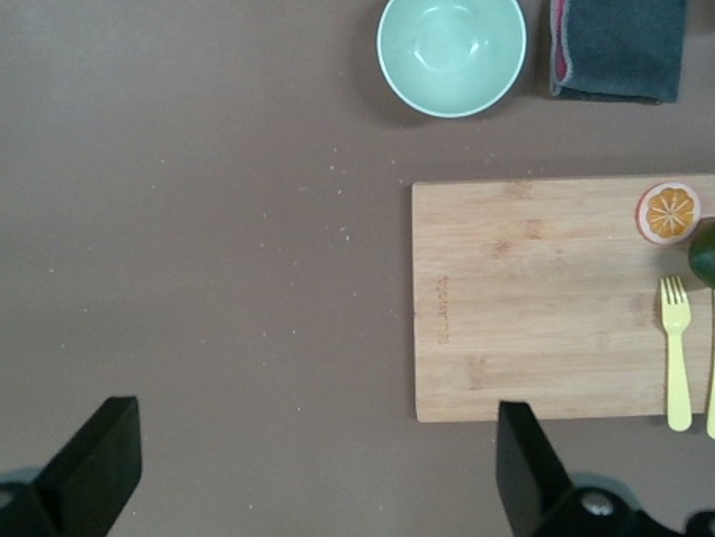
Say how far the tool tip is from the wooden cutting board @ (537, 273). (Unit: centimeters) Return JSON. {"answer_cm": 43.8}
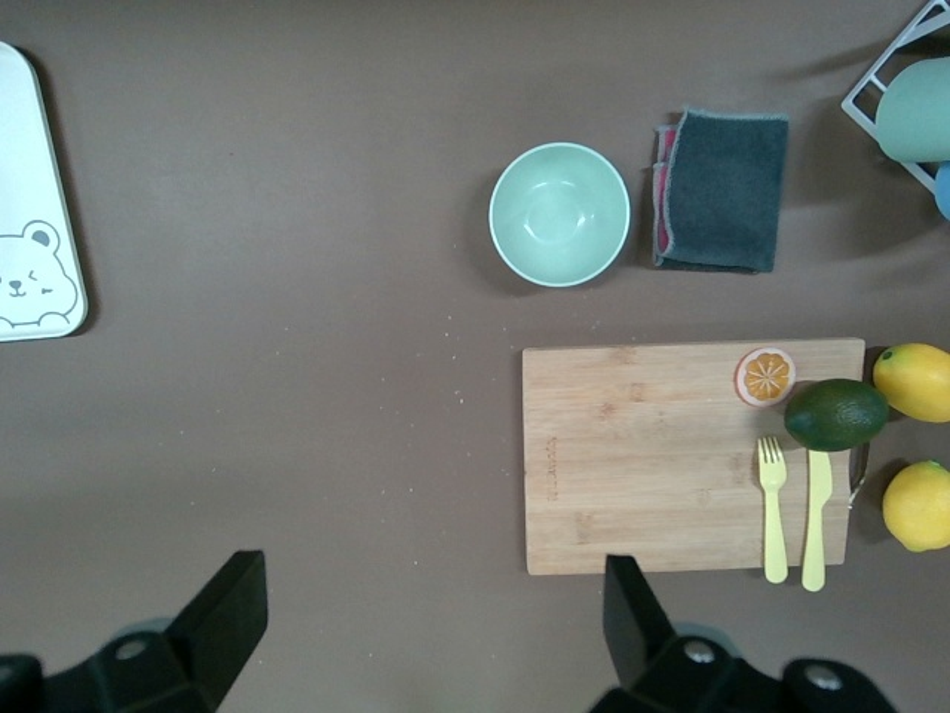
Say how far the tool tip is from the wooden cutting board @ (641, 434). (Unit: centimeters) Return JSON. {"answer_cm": 43.8}
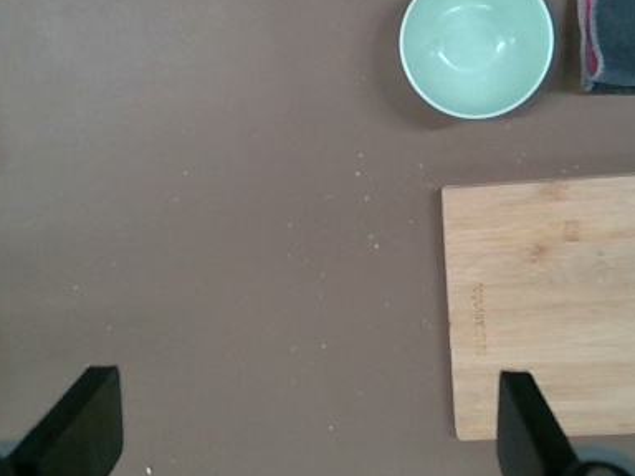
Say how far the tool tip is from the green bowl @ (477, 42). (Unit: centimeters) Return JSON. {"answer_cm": 42.4}
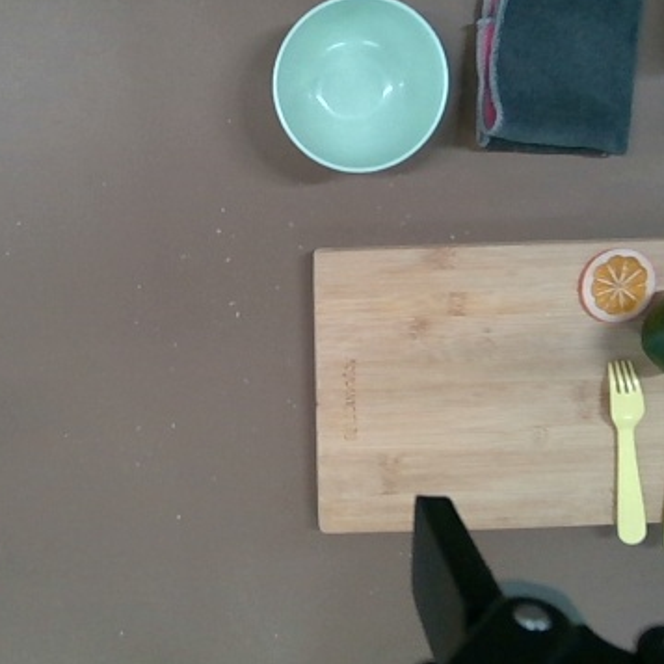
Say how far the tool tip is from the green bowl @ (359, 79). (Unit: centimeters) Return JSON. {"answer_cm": 42.1}
